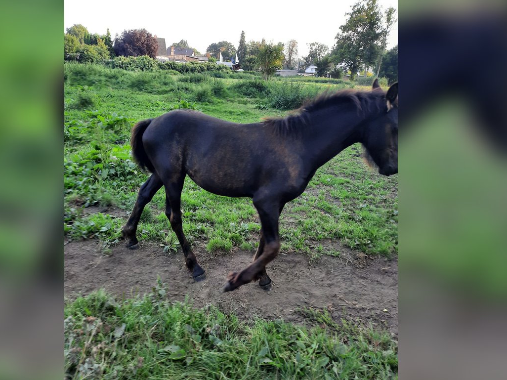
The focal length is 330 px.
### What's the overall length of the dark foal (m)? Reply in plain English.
Roughly 1.55 m at its longest.

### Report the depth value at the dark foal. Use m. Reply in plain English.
1.93 m from the camera.

